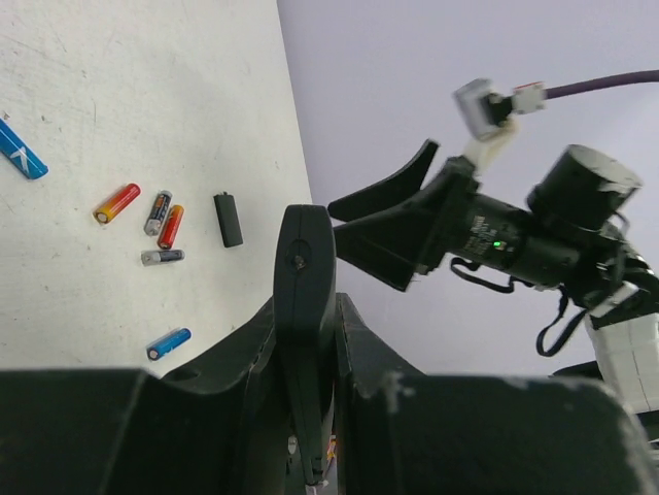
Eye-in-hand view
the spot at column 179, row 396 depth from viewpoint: 40 millimeters.
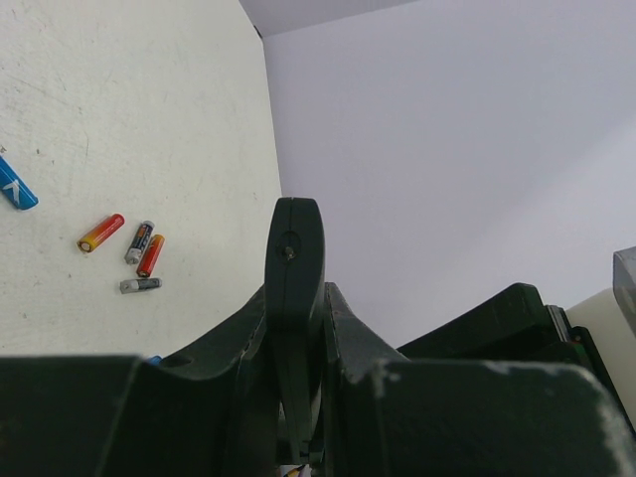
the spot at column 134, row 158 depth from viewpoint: 338 millimeters.
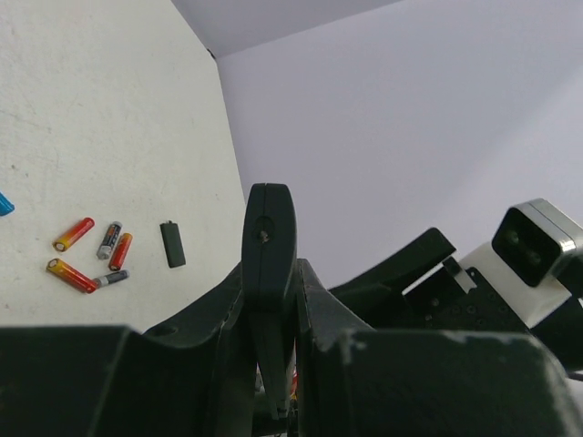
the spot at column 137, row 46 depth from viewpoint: 493 millimeters.
